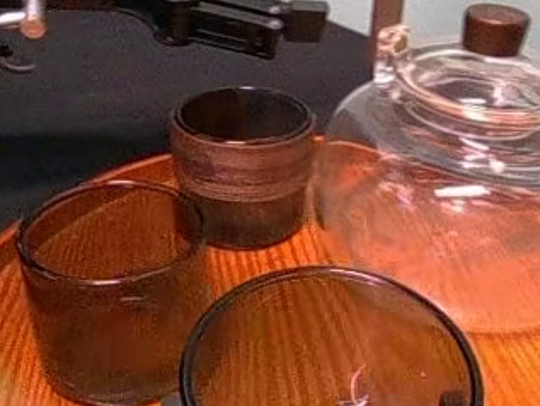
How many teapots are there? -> There is one teapot.
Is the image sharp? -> No, it's grainy and somewhat soft.
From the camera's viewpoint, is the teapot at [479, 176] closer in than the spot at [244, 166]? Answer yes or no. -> Yes.
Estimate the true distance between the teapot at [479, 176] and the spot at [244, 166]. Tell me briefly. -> About 10.4 centimeters apart.
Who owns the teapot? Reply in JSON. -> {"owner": null, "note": "can't tell from the photo"}
